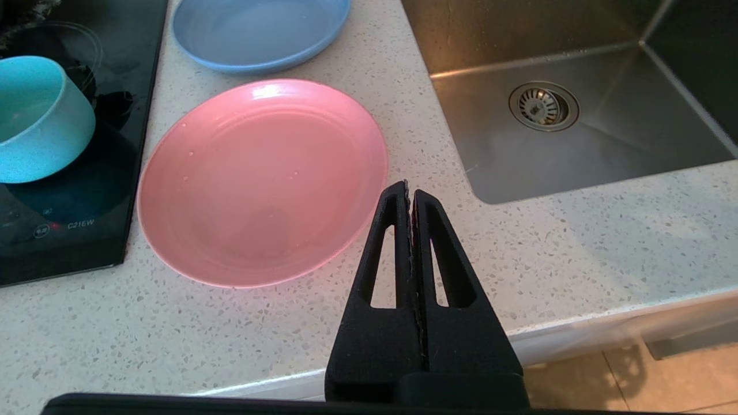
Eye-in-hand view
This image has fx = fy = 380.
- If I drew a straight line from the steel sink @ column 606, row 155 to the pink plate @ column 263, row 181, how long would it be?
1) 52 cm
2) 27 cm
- 1
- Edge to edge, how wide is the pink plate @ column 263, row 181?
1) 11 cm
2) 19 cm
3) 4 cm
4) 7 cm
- 2
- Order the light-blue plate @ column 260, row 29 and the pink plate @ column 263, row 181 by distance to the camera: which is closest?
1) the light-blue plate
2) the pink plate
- 2
